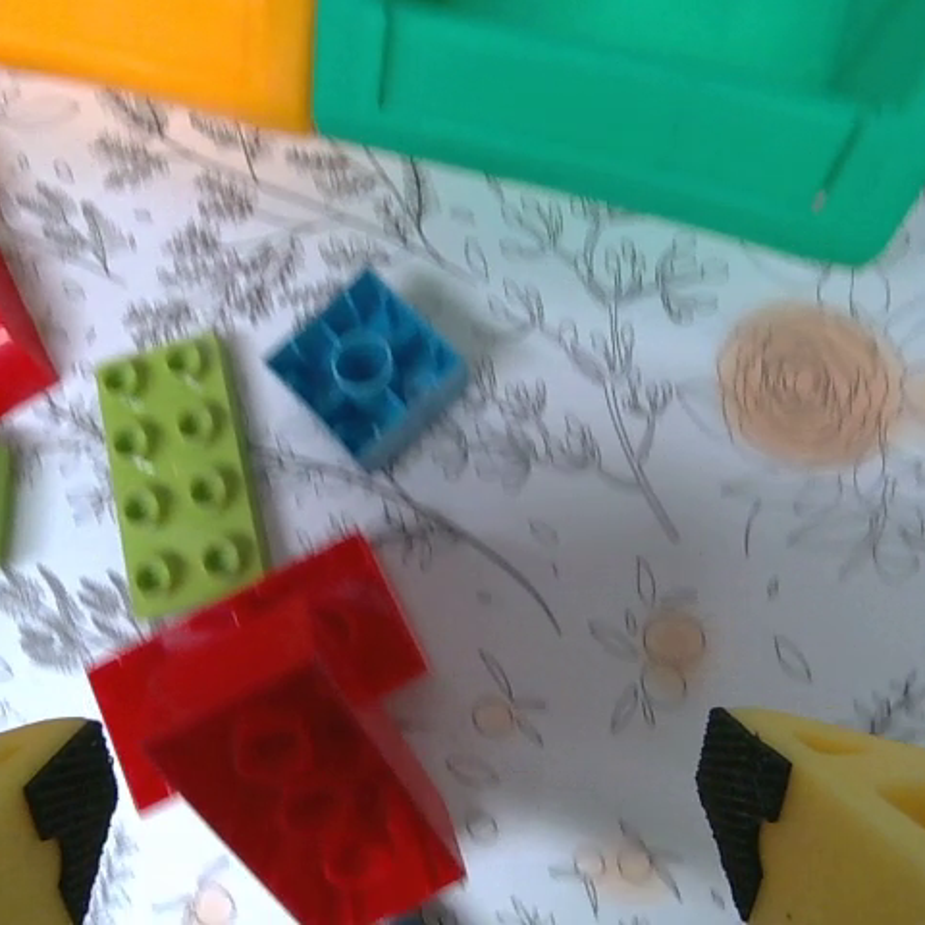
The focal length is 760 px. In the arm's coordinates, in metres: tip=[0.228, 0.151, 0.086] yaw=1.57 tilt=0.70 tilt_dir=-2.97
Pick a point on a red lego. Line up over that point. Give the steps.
Red lego: at (286, 742)
Where the gripper would land: (450, 708)
Gap right in the picture ≈ -0.023 m
Gap up in the picture ≈ -0.002 m
Picture right, in the arm's axes = (cos(yaw), sin(yaw)) = (cos(1.57), sin(1.57)) = (0.001, 1.000)
Picture up, in the arm's axes = (-sin(yaw), cos(yaw)) = (-1.000, 0.001)
Move = gap right × picture right + gap up × picture up = -0.023 × (0.001, 1.000) + (-0.002) × (-1.000, 0.001) = (0.002, -0.023) m
Target = tip + move = (0.228, 0.151) + (0.002, -0.023) = (0.230, 0.128) m
Distance to move = √(0.002² + (-0.023)²) = 0.023 m
Lined up to begin with (within 0.02 m)? 0.023 ≥ 0.02, so no
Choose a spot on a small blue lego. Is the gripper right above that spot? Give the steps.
Small blue lego: at (369, 363)
Where the gripper would land: (450, 708)
Gap right in the picture ≈ -0.014 m
Gap up in the picture ≈ 0.074 m
Picture right, in the arm's axes = (cos(yaw), sin(yaw)) = (cos(1.57), sin(1.57)) = (0.001, 1.000)
Picture up, in the arm's axes = (-sin(yaw), cos(yaw)) = (-1.000, 0.001)
Move = gap right × picture right + gap up × picture up = -0.014 × (0.001, 1.000) + 0.074 × (-1.000, 0.001) = (-0.074, -0.014) m
Target = tip + move = (0.228, 0.151) + (-0.074, -0.014) = (0.154, 0.137) m
Distance to move = √((-0.074)² + (-0.014)²) = 0.075 m
Lined up (within 0.02 m)? 0.075 ≥ 0.02, so no
